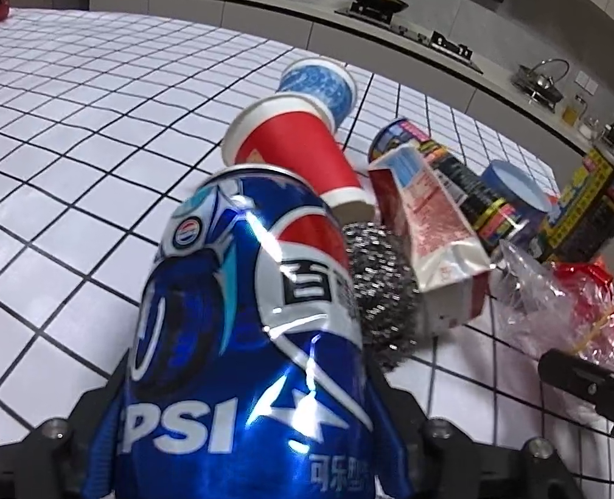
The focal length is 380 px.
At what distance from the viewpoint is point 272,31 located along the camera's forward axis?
1.497 metres

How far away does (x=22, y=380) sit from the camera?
0.370 ft

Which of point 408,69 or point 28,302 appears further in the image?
point 408,69

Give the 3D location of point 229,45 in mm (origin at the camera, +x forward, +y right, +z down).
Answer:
(486, -105, -306)

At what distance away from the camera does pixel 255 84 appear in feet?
1.274

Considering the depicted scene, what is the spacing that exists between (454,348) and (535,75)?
2095 mm

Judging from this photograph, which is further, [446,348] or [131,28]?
[131,28]

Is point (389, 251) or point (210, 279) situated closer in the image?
point (210, 279)

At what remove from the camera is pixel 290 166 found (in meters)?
0.184

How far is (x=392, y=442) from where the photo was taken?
0.073 metres

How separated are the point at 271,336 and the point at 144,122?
264mm

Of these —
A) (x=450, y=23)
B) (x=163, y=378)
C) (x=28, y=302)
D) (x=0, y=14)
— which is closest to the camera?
(x=163, y=378)

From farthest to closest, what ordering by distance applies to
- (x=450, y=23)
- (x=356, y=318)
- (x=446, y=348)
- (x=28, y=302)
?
(x=450, y=23) > (x=446, y=348) > (x=28, y=302) > (x=356, y=318)

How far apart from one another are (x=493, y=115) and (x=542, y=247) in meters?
1.562

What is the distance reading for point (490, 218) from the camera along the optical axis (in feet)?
0.763

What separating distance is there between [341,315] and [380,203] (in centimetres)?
15.2

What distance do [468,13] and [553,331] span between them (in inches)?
85.03

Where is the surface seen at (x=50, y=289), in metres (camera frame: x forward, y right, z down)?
(0.148, -0.123, 0.019)

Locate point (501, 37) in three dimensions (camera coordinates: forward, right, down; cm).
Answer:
(166.1, 116.4, -118.8)

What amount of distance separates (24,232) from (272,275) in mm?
169

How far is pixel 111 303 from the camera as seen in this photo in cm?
15.5

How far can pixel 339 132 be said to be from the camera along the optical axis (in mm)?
349

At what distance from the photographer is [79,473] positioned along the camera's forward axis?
0.177 feet
